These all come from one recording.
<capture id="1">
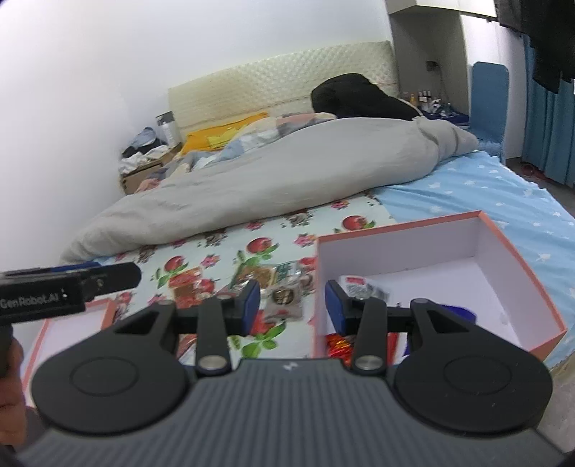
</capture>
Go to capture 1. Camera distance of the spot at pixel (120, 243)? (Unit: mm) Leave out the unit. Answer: 789
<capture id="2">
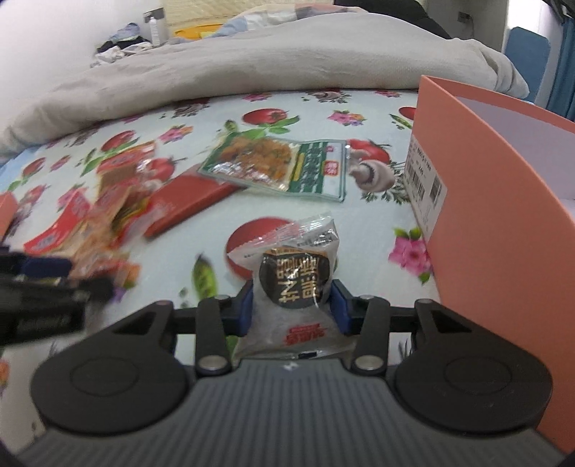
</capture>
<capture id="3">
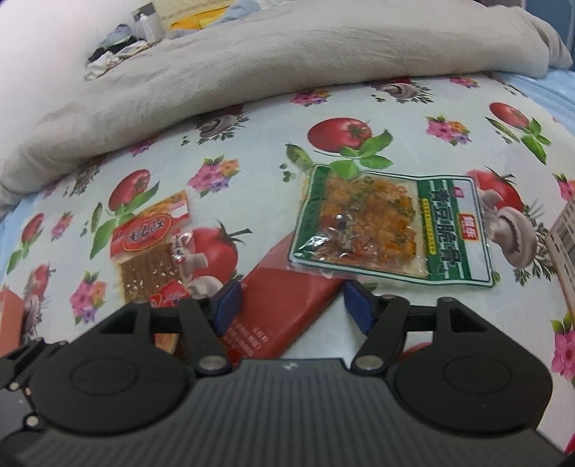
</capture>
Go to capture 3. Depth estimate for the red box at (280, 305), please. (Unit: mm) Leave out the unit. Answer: 154
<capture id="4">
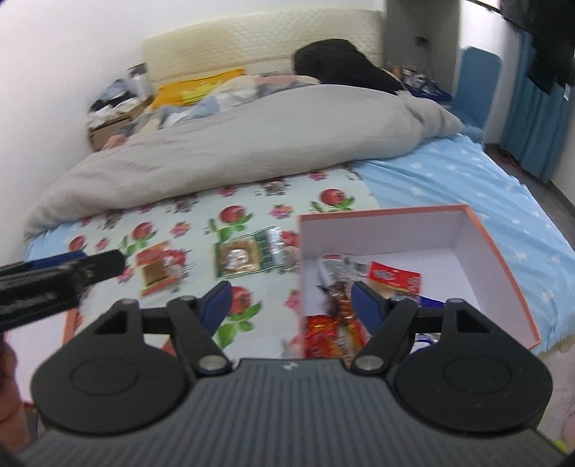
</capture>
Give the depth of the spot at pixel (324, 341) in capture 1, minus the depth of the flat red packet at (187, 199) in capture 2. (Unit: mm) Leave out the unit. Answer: 138
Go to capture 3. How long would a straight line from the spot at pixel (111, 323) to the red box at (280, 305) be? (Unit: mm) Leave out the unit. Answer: 102
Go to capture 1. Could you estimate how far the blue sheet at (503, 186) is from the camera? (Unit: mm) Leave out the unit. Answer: 664
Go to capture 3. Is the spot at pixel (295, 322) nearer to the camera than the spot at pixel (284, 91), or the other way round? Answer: spot at pixel (295, 322)
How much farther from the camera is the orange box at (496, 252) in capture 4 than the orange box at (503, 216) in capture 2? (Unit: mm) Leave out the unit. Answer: 250
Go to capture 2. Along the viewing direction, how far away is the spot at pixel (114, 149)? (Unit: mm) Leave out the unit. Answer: 350
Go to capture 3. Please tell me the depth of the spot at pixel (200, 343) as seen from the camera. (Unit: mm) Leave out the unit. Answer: 63
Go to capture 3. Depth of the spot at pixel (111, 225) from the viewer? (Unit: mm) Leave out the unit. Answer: 250
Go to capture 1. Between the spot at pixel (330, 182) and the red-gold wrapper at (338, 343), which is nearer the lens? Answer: red-gold wrapper at (338, 343)
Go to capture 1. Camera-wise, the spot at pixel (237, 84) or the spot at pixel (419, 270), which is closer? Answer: spot at pixel (419, 270)
